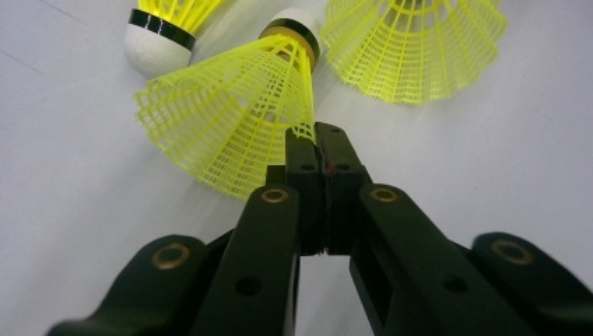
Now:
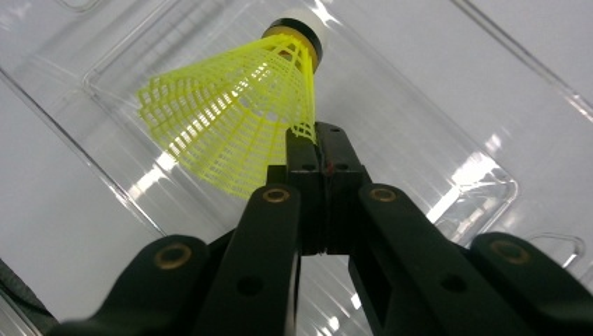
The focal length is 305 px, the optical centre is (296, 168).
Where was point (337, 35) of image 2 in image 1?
out of view
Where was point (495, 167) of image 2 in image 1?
out of view
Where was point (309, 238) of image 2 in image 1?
on the gripper
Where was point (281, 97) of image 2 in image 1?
moved
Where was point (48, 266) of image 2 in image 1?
out of view
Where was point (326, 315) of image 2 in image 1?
out of view
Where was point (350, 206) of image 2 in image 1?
on the gripper
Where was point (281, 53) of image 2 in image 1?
moved
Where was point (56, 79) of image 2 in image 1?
out of view
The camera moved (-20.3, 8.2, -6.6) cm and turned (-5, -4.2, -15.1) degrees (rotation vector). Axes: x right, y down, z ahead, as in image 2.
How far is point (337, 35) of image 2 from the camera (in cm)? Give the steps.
Same point in image 1: out of view, so can't triangulate
Depth by eye: about 20.2 cm
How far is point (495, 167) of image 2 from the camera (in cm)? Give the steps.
Same point in image 1: out of view, so can't triangulate
Depth by eye: about 19.3 cm
